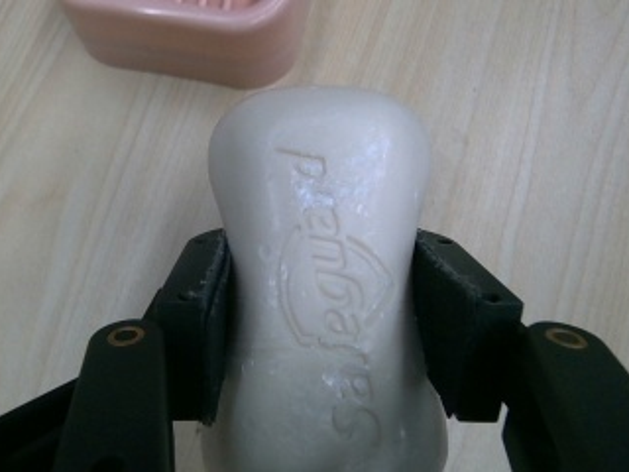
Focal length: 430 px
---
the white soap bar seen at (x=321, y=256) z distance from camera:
7.5 centimeters
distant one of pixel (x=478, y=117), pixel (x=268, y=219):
pixel (x=478, y=117)
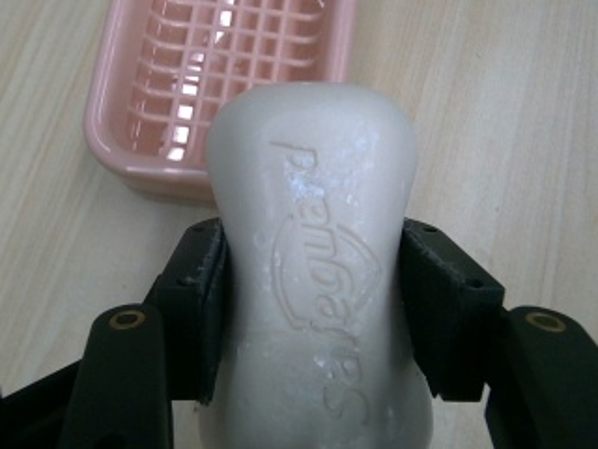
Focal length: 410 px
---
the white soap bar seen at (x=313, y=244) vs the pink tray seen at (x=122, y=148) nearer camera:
the white soap bar
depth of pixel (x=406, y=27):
17.7 centimeters
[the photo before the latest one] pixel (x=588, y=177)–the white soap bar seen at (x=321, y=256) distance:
13.5 centimeters
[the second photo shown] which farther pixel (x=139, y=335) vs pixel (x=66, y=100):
pixel (x=66, y=100)
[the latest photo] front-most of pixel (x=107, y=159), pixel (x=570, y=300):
pixel (x=107, y=159)
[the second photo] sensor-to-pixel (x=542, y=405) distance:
5.4 centimeters
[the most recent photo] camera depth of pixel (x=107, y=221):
15.7 centimeters
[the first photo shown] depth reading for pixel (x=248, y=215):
7.9 centimeters
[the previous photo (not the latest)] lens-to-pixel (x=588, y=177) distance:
16.3 centimeters
